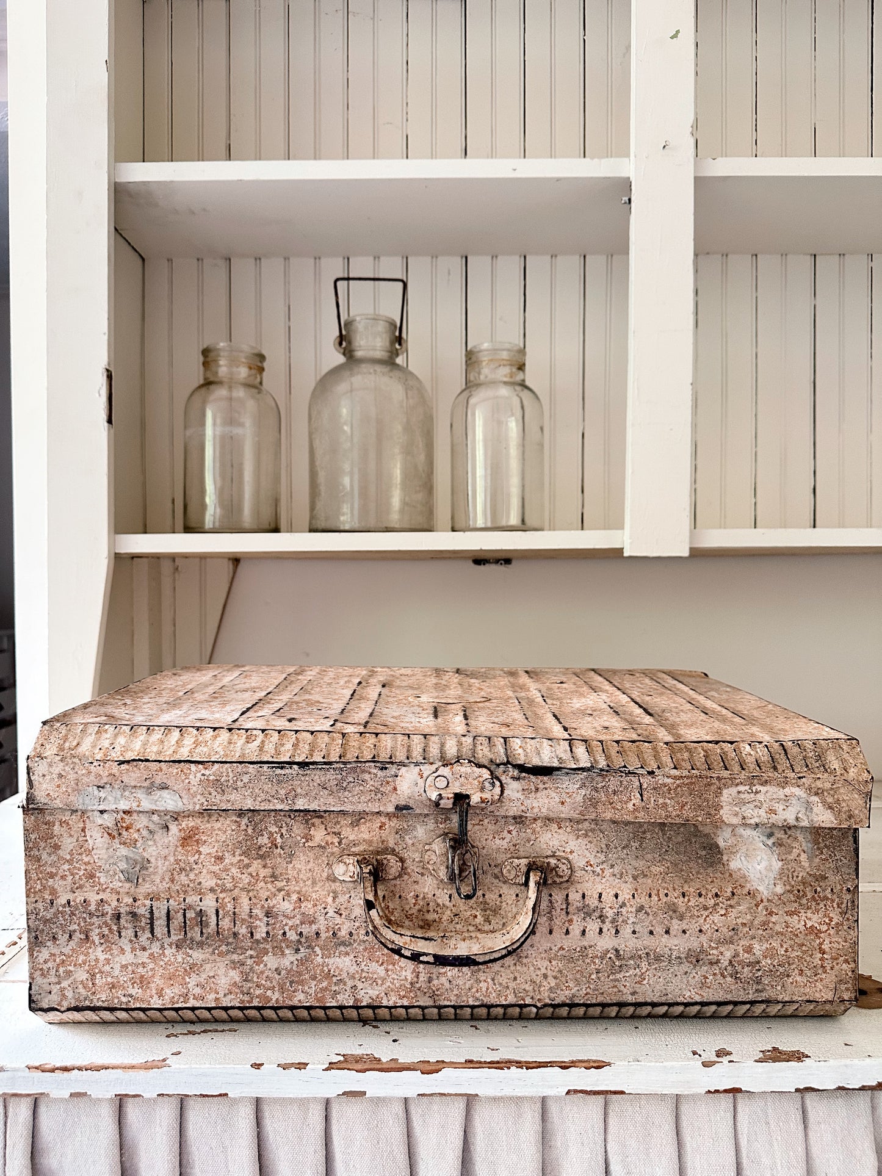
**Question:** Estimate which is larger: the white painted shelf at pixel 376,209 or the glass jug with wire bail handle at pixel 370,431.
**Answer:** The white painted shelf.

**Question:** Edge to edge, how wide is the glass jug with wire bail handle at pixel 370,431? Roughly is fine. Don't use digits.
**Answer:** One hundred thirty-seven millimetres.

**Question:** Which is the closer of the two, the white painted shelf at pixel 376,209 or the metal latch at pixel 455,854?
**Answer:** The metal latch.

**Question:** What does the metal latch at pixel 455,854 measure across? Roughly is fine. Don't use digits.
**Answer:** Thirty-five millimetres.

**Question:** Along whichever side is longest, how long is the rusty metal suitcase? Roughly is fine. Don't use digits.
**Answer:** Five hundred fifty-one millimetres.

**Question:** Which is closer: the glass jug with wire bail handle at pixel 370,431, the rusty metal suitcase?
**Answer:** The rusty metal suitcase.

**Question:** Please determine how far apart the glass jug with wire bail handle at pixel 370,431 and the metal latch at pixel 455,854 are. Roughly is fine. Don't use digits.
**Answer:** Six hundred fourteen millimetres.

